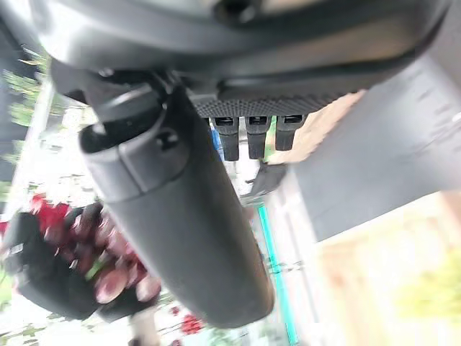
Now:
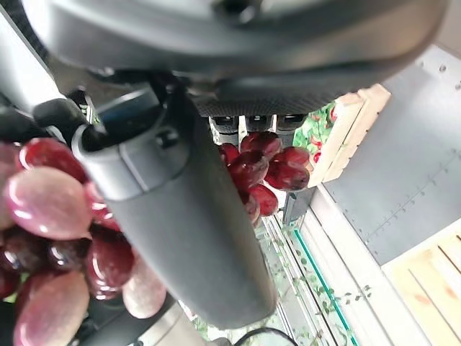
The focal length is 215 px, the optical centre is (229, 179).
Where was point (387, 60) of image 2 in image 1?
on the gripper
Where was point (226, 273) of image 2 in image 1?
moved
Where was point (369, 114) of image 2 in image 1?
[341, 106]
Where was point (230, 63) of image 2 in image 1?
on the gripper
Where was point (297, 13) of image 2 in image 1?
on the gripper
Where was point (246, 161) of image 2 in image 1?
moved
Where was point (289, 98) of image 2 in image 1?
on the gripper
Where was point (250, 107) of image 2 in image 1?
on the gripper
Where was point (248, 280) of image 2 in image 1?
on the gripper
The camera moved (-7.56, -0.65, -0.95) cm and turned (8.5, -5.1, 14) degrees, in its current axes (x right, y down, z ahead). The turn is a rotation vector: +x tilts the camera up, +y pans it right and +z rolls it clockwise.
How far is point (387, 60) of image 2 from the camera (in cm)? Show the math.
Same point in image 1: it moves with the camera, so can't triangulate
Depth ≈ 4.9 cm
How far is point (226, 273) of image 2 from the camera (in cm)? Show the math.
Same point in image 1: it moved, so can't triangulate
Depth ≈ 6.5 cm
